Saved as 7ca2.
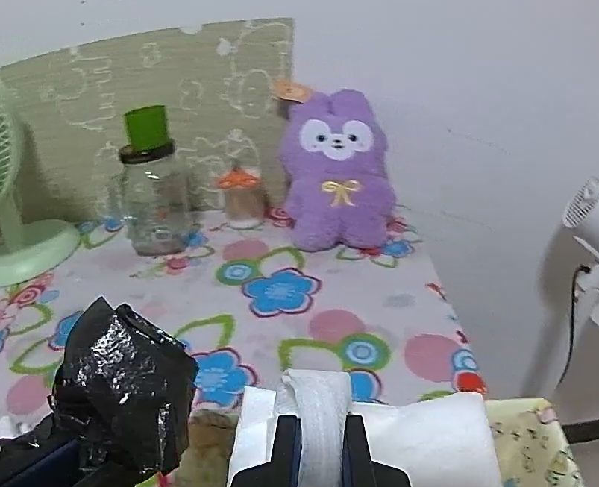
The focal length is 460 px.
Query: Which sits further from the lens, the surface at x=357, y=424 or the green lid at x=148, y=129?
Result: the green lid at x=148, y=129
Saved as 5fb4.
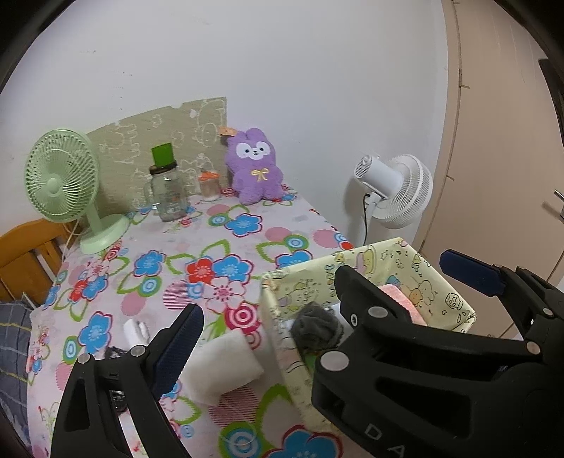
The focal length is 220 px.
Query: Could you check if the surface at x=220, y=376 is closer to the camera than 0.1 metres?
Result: no
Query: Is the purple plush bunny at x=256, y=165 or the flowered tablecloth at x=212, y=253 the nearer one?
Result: the flowered tablecloth
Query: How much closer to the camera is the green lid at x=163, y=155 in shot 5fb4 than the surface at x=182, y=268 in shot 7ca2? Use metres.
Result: 0.144 metres
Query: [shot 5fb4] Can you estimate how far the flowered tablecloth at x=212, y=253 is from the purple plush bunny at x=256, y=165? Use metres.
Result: ~0.258 metres
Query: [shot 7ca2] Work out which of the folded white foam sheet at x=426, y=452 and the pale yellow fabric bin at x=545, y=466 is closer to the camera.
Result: the folded white foam sheet
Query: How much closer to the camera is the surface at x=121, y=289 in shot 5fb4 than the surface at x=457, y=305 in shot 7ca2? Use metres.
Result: 0.484 metres
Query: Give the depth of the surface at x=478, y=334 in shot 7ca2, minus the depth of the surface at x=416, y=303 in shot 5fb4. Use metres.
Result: 0.589 metres
